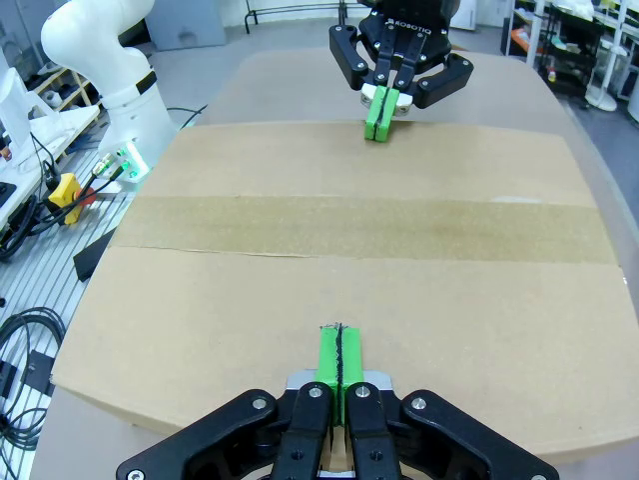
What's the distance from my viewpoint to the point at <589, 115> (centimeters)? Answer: Around 198.8 cm.
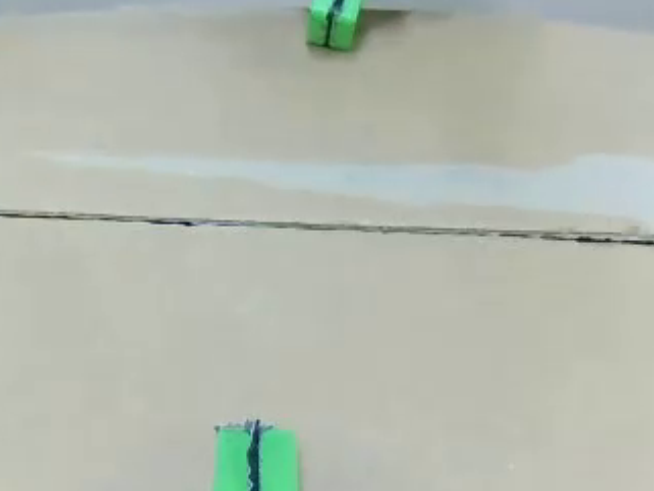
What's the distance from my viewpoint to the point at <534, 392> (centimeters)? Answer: Around 17.6 cm.
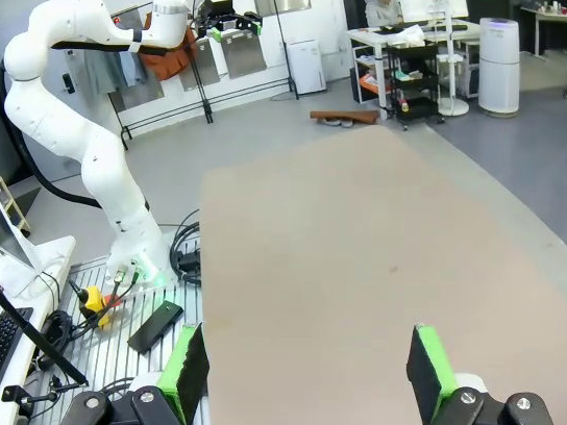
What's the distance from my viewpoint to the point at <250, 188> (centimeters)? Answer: Around 99.4 cm.
